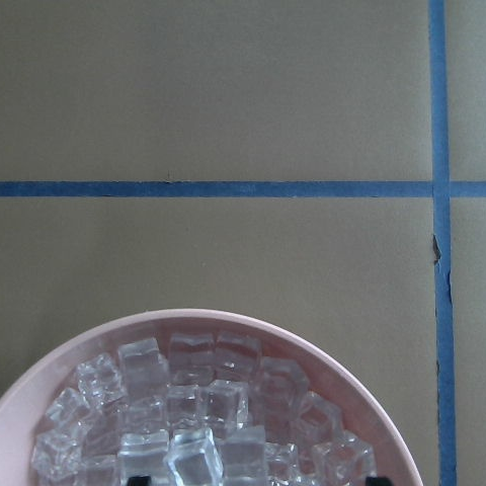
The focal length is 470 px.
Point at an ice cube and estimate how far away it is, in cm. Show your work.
Pixel: (189, 349)
Edge pixels: (168, 359), (213, 359)
Apparent span = 213 − 168 = 45 px
Actual span ≈ 2.3 cm
Depth = focal length × actual span / apparent span = 470 × 2.3 / 45 = 24.0 cm
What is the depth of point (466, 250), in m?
0.295
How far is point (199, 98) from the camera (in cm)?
30.6
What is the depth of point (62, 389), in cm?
24.0
